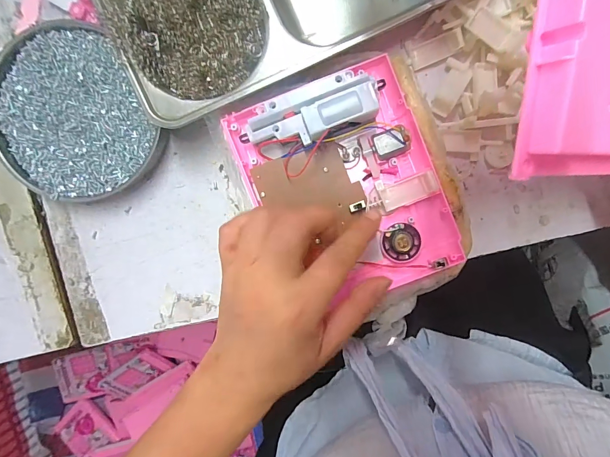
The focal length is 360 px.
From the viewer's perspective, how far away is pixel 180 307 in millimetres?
325

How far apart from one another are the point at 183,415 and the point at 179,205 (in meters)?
0.165

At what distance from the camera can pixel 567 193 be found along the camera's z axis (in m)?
0.283

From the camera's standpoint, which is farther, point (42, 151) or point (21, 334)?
point (21, 334)

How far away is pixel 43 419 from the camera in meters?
1.095

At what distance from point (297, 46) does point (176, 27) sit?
84 millimetres

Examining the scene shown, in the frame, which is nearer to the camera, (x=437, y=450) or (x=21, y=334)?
(x=437, y=450)

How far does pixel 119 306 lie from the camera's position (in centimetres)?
33.1

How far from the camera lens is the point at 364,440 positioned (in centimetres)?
23.3

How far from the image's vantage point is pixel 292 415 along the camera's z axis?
365 mm

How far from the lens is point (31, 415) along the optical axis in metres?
1.073

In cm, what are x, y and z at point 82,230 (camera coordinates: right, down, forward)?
(-19.4, 0.1, 32.9)

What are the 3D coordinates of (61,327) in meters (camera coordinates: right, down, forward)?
(-0.210, 0.086, 0.328)

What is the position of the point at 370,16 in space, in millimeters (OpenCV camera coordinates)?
(54, -175, 290)

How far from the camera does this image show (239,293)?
0.217 metres

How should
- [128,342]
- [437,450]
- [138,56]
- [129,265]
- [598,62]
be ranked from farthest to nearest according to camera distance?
1. [128,342]
2. [129,265]
3. [138,56]
4. [437,450]
5. [598,62]

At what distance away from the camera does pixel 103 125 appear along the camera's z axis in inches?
11.74

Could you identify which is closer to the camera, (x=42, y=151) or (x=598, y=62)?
(x=598, y=62)

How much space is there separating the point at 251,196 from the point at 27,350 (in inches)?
9.78

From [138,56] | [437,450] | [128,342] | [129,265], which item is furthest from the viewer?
[128,342]

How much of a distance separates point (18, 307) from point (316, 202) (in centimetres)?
27.8

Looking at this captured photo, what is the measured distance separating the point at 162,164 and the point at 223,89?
93 millimetres

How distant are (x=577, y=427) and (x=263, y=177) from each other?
9.83 inches
